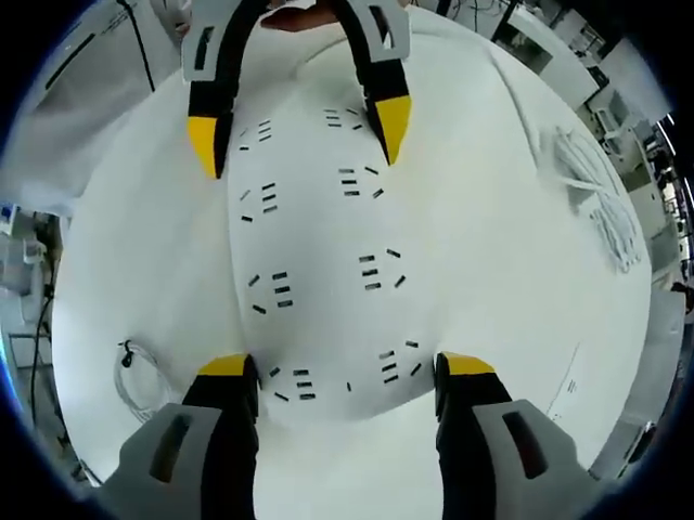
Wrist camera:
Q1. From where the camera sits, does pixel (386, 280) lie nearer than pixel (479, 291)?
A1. Yes.

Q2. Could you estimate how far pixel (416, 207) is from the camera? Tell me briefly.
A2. Pixel (416, 207) appears at a camera distance of 5.5 in.

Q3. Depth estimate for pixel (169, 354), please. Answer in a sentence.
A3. As far as I can tell, pixel (169, 354) is 4.6 in from the camera.

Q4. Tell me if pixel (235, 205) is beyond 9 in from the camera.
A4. No.

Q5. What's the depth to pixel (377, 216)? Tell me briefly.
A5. The distance from the camera to pixel (377, 216) is 4.5 in.

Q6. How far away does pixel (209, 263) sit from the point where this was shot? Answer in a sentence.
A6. As far as I can tell, pixel (209, 263) is 5.1 in from the camera.

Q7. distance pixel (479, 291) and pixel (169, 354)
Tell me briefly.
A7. As the crow flies, pixel (479, 291) to pixel (169, 354) is 8.7 in.

